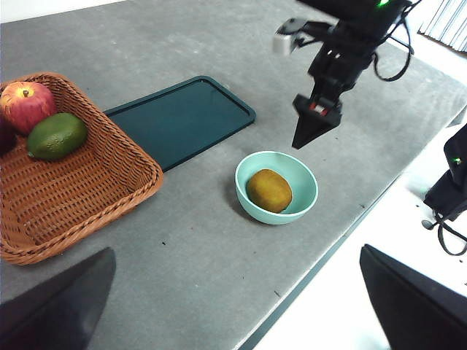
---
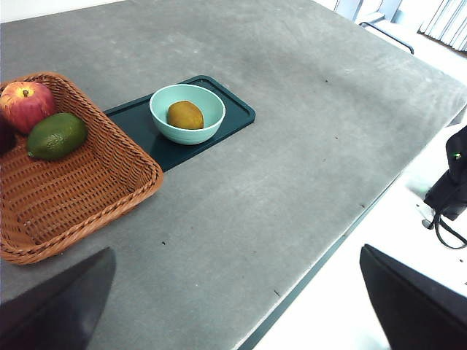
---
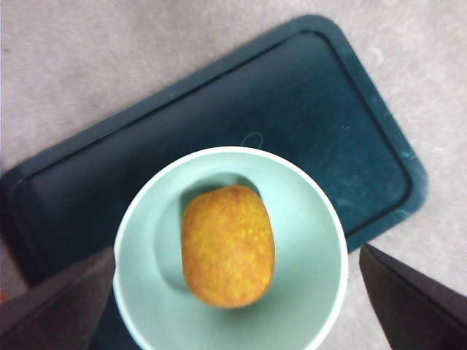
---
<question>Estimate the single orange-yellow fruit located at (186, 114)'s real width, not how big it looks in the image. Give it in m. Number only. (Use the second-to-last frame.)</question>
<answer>0.058</answer>
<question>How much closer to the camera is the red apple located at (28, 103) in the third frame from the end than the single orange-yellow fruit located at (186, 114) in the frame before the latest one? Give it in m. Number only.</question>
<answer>0.087</answer>
